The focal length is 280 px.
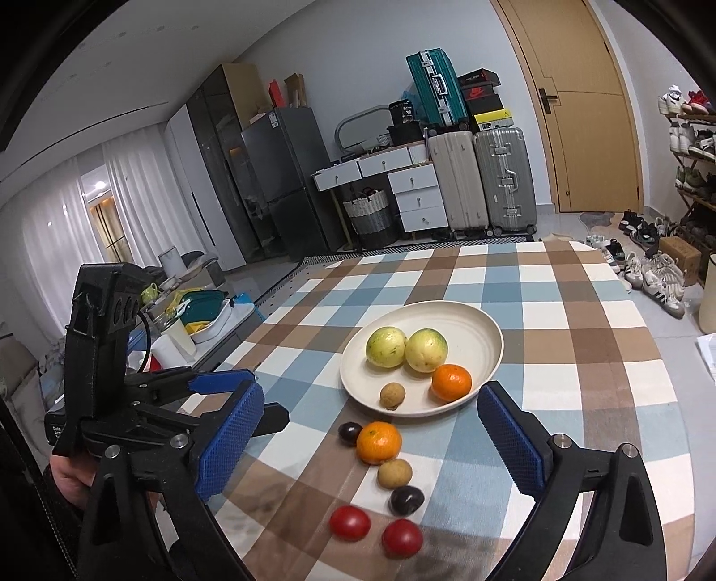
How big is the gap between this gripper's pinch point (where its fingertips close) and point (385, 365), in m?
0.191

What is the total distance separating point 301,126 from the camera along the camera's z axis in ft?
6.387

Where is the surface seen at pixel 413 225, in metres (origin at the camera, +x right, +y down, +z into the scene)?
(0.311, -0.632, 1.955)

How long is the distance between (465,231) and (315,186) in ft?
4.198

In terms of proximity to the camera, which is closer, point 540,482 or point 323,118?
point 540,482

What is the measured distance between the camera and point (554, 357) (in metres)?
0.262

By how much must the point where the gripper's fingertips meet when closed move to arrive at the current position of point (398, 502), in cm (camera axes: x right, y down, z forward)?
(2.0, 11.2, 4.5)

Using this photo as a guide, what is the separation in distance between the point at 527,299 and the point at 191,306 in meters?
0.999

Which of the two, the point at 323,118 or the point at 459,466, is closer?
the point at 459,466

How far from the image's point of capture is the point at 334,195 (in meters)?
2.140

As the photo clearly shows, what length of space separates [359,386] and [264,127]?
2.408 metres

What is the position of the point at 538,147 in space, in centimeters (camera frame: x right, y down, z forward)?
(128.2, -125.6, 154.9)

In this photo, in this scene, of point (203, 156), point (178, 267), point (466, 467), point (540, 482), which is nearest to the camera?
point (540, 482)

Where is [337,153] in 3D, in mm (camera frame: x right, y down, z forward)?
(-314, -1460, 2257)

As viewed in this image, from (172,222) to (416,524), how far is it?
3.883 metres

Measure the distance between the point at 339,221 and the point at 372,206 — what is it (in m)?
0.488

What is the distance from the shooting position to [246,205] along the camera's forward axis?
101.50 inches

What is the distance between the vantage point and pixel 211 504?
0.212m

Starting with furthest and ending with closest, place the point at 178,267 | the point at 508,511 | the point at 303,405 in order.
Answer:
the point at 178,267, the point at 303,405, the point at 508,511

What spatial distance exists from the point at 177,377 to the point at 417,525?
22.5 centimetres

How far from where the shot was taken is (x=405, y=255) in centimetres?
65.1

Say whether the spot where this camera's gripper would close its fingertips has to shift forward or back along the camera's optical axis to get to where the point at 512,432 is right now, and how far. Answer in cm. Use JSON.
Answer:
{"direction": "back", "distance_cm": 5.1}

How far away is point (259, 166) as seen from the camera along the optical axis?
209.0 cm

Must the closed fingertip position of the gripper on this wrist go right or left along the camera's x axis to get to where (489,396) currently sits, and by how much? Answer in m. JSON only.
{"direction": "right", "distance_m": 0.046}

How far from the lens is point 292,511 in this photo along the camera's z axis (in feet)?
0.657

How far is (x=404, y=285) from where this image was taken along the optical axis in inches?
20.55

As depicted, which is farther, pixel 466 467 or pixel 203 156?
pixel 203 156
